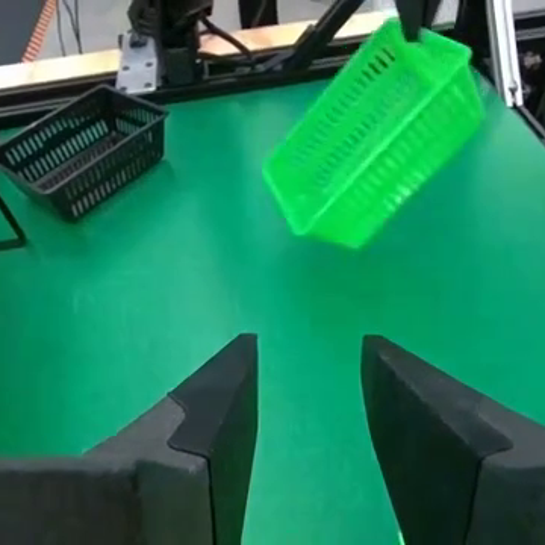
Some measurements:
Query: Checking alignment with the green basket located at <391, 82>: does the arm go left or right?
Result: I'd say right.
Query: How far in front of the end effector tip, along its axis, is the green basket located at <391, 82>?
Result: 31.0 cm.
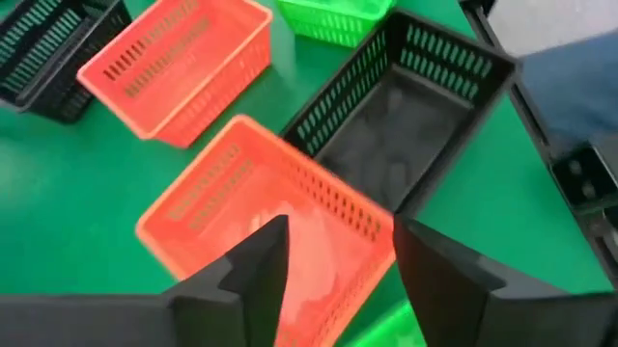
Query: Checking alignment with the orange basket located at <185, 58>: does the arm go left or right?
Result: I'd say left.
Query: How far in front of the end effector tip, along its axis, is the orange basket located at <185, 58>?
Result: 26.3 cm.
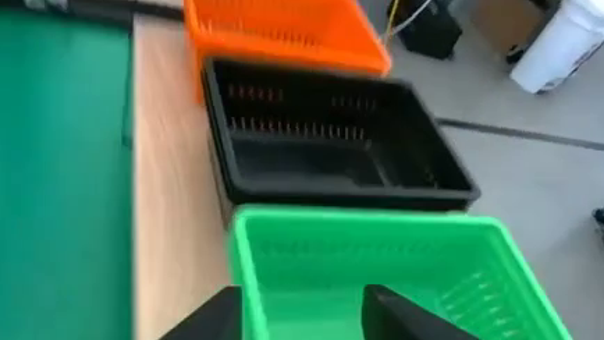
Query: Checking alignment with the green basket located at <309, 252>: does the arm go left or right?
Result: I'd say right.
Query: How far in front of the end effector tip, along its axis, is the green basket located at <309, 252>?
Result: 11.5 cm.
